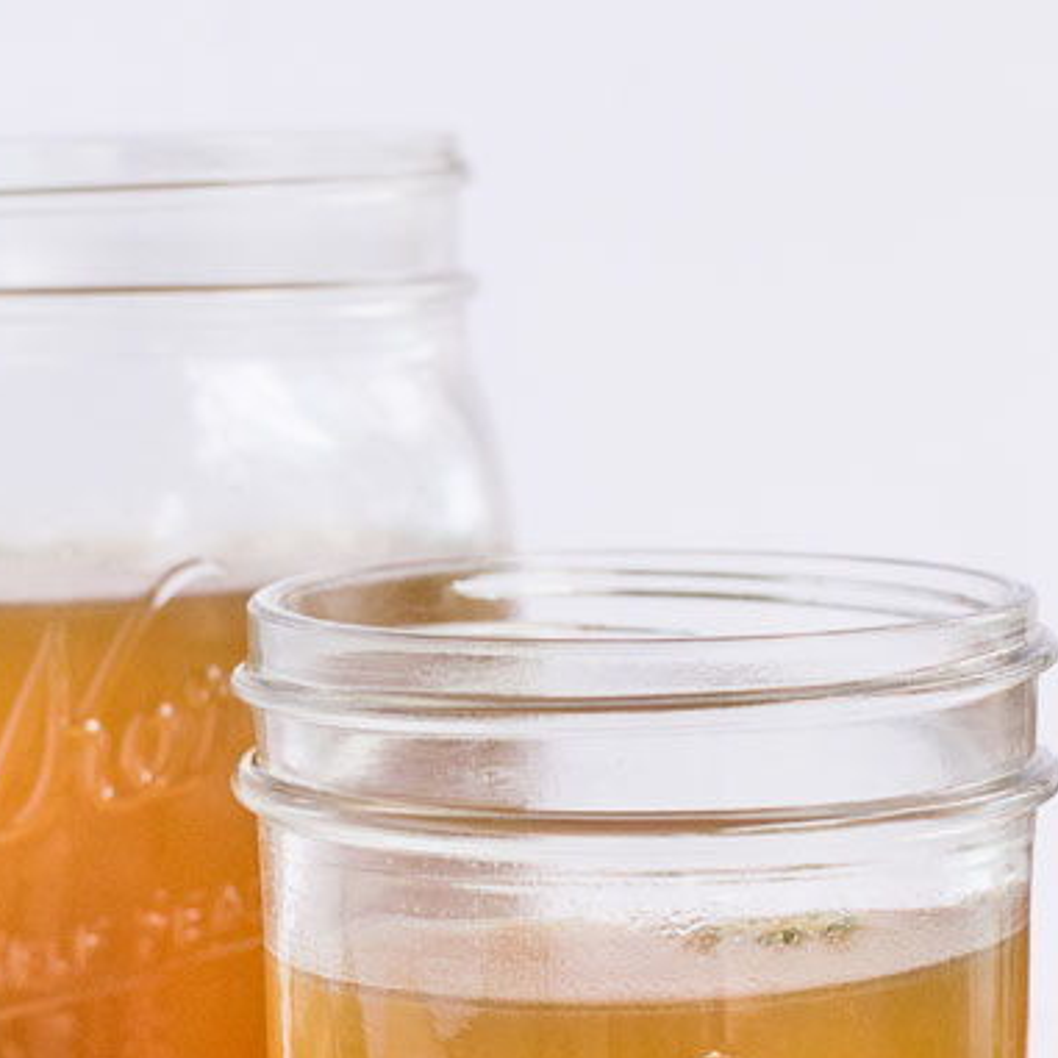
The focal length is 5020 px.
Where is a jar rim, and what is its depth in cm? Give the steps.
Location: (640, 631)
Edges: (254, 640), (1039, 626)
Size in the image = sqrt((1039 - 254)**2 + (640 - 626)**2) = 785 px
Physical size ~ 8.5 cm
Depth = focal length * physical size / size in the image = 5020 * 8.5 / 785 = 54.4 cm
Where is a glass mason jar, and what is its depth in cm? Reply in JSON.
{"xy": [76, 737], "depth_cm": 60.6}
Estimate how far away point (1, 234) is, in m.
0.62
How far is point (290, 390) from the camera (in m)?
0.62
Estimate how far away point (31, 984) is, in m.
0.61
